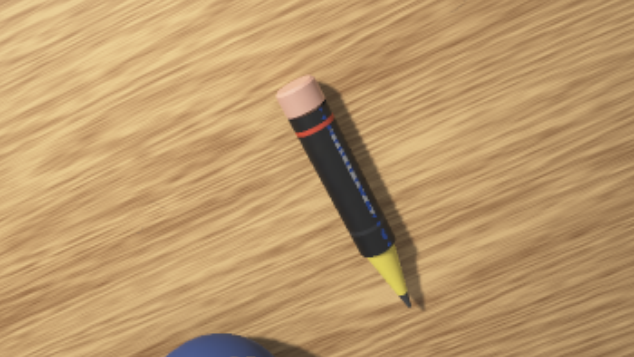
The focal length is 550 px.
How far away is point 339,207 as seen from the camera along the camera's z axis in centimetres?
19.0

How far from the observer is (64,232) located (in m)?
0.20

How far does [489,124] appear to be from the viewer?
197 millimetres

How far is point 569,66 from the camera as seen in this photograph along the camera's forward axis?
19.3 centimetres

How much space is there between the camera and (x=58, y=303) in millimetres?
206

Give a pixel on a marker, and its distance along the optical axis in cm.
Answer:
(343, 178), 18.4 cm

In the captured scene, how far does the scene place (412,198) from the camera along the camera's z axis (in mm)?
205
